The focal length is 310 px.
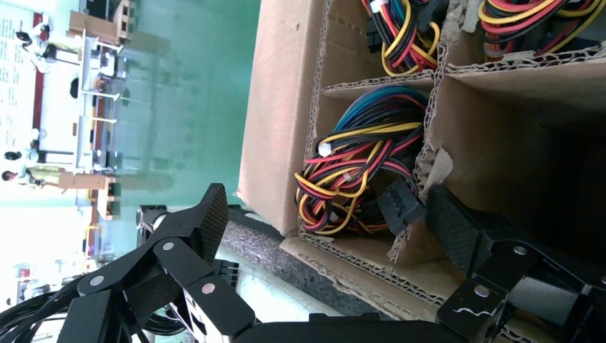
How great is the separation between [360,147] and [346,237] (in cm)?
6.3

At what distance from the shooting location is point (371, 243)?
0.613 feet

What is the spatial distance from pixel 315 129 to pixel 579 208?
9.39 inches

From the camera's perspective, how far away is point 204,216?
4.98 inches

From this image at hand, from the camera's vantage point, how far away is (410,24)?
0.136m

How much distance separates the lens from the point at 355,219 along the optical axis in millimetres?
198

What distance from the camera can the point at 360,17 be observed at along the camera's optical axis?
204 mm

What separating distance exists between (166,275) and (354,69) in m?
0.168

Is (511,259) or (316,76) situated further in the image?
(316,76)

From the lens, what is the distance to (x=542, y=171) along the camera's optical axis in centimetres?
22.2

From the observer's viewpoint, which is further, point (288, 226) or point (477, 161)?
point (288, 226)

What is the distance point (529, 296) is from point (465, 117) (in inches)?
3.31

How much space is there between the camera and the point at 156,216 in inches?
15.06

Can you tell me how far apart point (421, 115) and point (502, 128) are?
54mm

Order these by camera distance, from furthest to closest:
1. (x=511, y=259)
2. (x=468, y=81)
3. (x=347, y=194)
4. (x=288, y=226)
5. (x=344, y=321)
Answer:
(x=288, y=226)
(x=347, y=194)
(x=468, y=81)
(x=511, y=259)
(x=344, y=321)

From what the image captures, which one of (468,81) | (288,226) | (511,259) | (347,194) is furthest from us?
(288,226)

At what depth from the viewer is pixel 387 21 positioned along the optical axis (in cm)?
13.7

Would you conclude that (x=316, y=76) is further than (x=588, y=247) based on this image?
No

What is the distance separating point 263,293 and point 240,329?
12.8 cm

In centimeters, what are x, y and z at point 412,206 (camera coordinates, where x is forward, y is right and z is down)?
(14.7, 5.1, 1.5)

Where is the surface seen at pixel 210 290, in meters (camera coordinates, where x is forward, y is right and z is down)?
(0.085, -0.026, 0.032)

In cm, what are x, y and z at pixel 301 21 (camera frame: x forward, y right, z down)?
(20.9, -0.2, -10.4)

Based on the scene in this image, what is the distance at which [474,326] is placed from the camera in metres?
0.074
